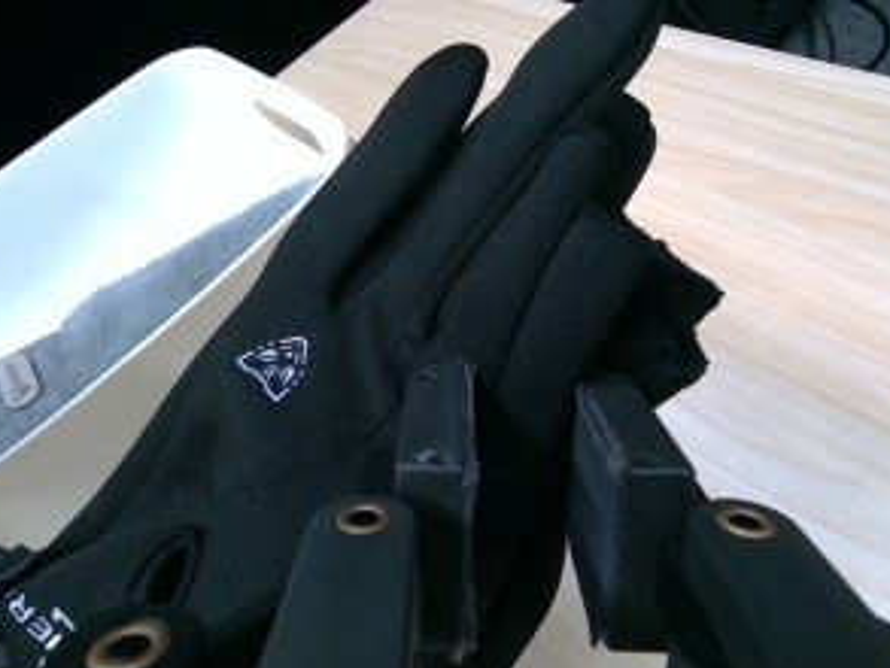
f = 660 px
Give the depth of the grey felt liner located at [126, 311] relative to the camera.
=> 32.5 cm
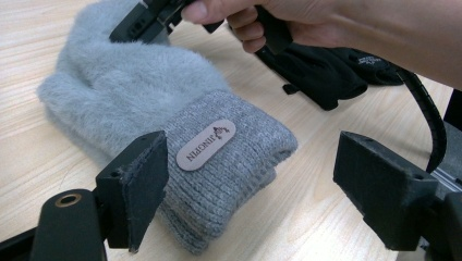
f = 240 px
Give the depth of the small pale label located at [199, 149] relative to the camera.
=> 13.4 cm
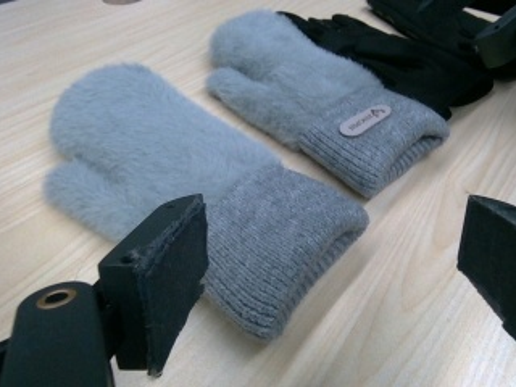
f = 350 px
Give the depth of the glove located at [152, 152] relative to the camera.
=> 19.9 cm
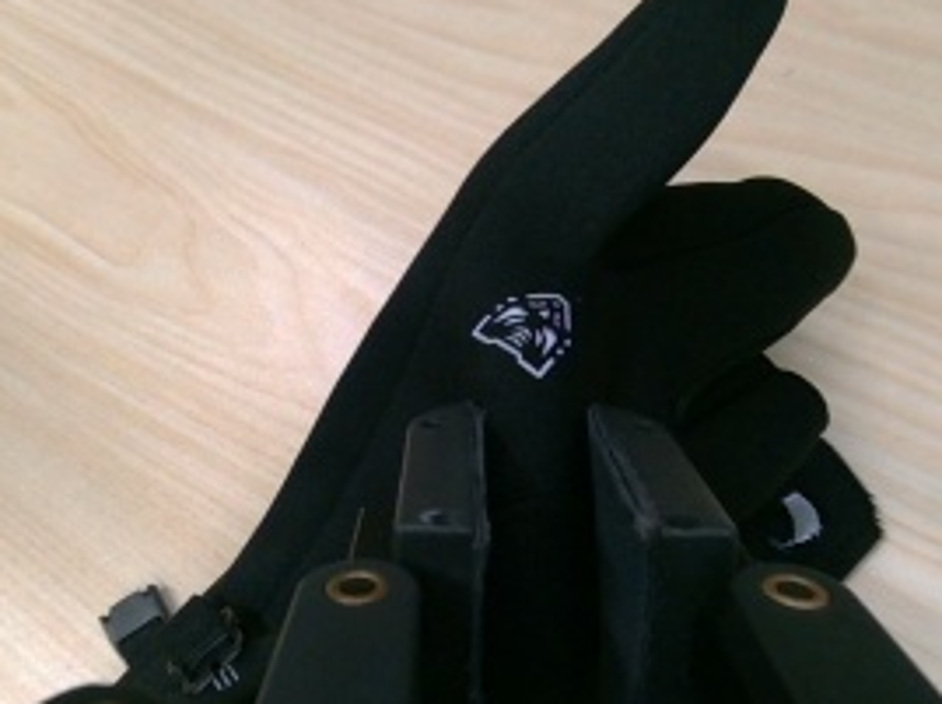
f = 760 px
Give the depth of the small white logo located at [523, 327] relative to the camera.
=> 9.5 cm
